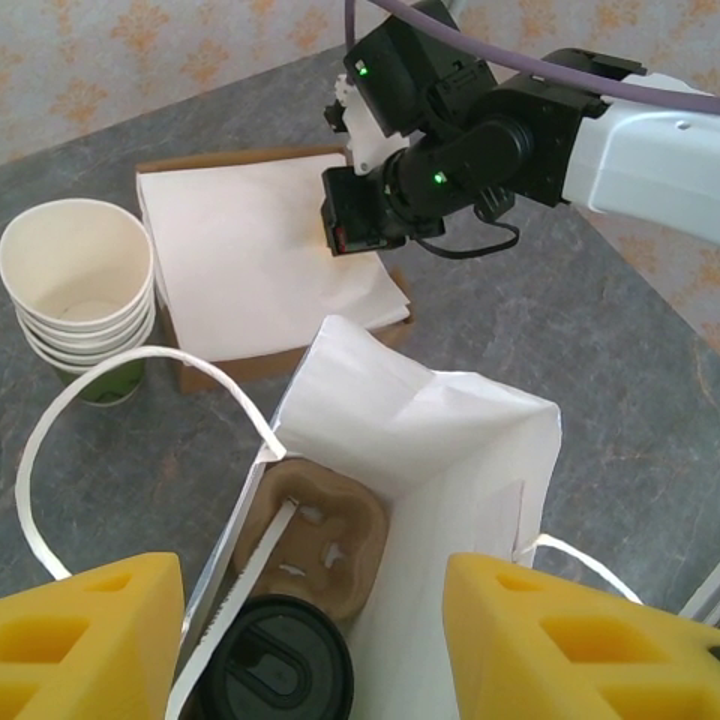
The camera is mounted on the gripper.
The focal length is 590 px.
To close the sideways distance to the handle at (171, 353), should the arm shift left or right as seen by the wrist camera?
left

Which direction, left or right, do you sweep the stacked cups at (81, 284) to get it closer to the gripper, as the camera sees it?
right

If I tell someone to run a cable straight from the camera to one object, which needs more cable, the handle at (171, 353) or the pulp carrier at (320, 548)?
the pulp carrier

If the robot must leave behind whichever item appears nearer the top of the photo, which of the pulp carrier at (320, 548) or the stacked cups at (81, 284) does it take?
the pulp carrier

Listing the stacked cups at (81, 284) and the pulp carrier at (320, 548) by position from left to right, someone accidentally reversed the order. Which ended up last, the stacked cups at (81, 284) or the pulp carrier at (320, 548)?
the stacked cups

